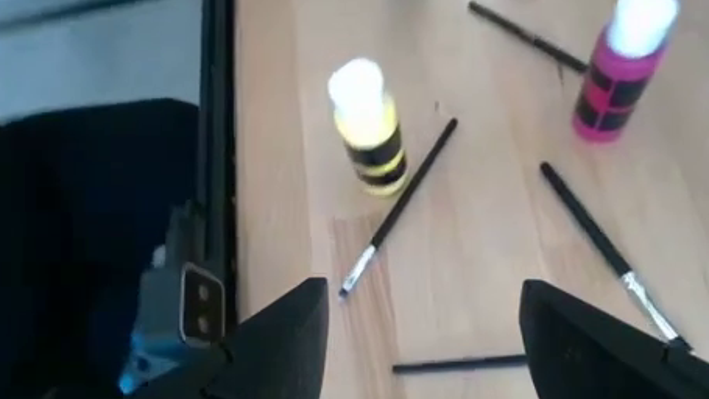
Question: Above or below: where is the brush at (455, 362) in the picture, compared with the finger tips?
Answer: The brush at (455, 362) appears below the finger tips in the picture.

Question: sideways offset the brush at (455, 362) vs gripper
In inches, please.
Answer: My estimate is 1.2 in right.

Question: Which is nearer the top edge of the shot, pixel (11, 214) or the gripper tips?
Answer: Pixel (11, 214) is nearer the top of the shot than the gripper tips.

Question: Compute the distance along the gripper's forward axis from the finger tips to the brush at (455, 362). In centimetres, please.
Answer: 14.1 cm.

